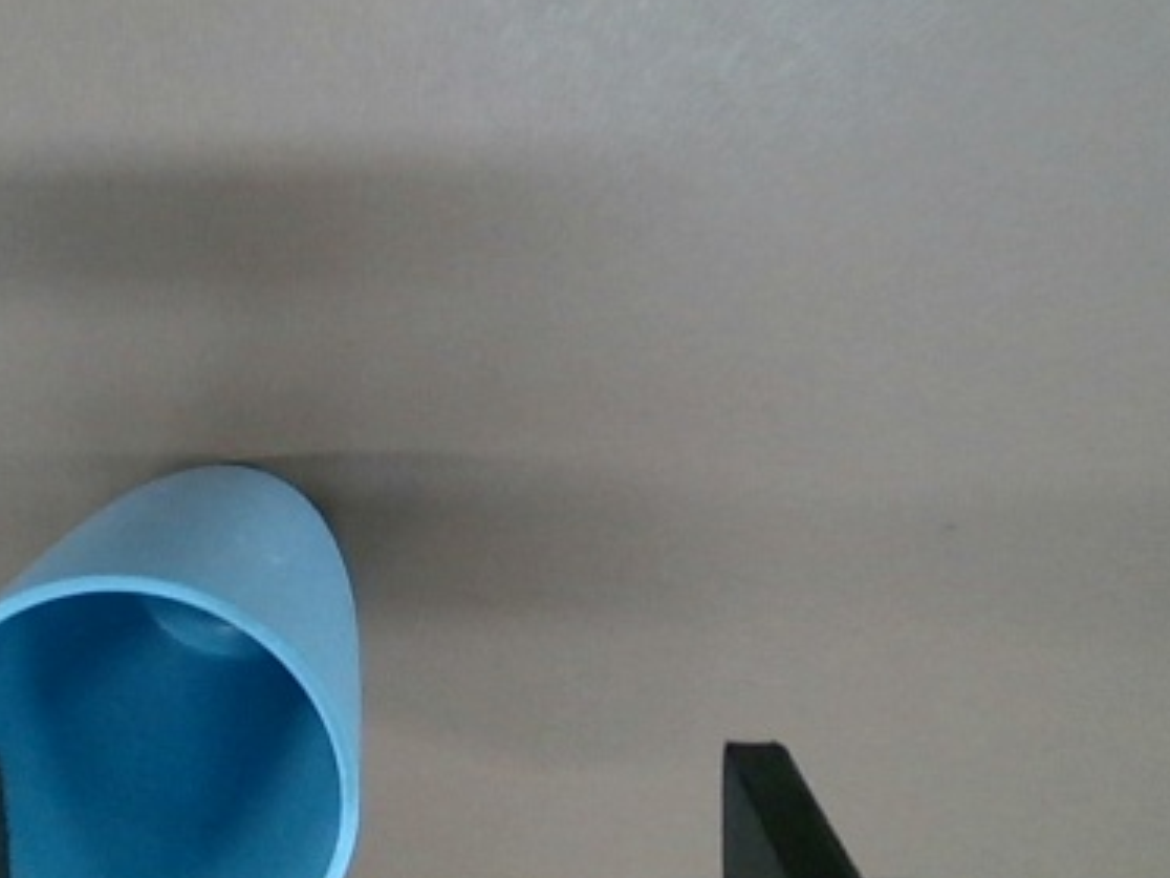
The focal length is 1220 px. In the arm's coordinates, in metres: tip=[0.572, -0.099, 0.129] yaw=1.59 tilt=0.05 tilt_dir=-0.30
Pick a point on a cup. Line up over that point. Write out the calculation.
Cup: pixel (161, 684)
Where the gripper would land: (404, 482)
Offset right in the image ≈ -0.057 m
Offset up in the image ≈ -0.044 m
Image right, in the arm's axes = (cos(yaw), sin(yaw)) = (cos(1.59), sin(1.59)) = (-0.019, 1.000)
Image up, in the arm's axes = (-sin(yaw), cos(yaw)) = (-1.000, -0.019)
Move = offset right × image right + offset up × image up = -0.057 × (-0.019, 1.000) + (-0.044) × (-1.000, -0.019) = (0.045, -0.056) m
New position = tip + move = (0.572, -0.099) + (0.045, -0.056) = (0.617, -0.155) m
Distance to move = √(0.045² + (-0.056)²) = 0.072 m
Lined up before the move (within 0.02 m)? 0.072 ≥ 0.02, so no
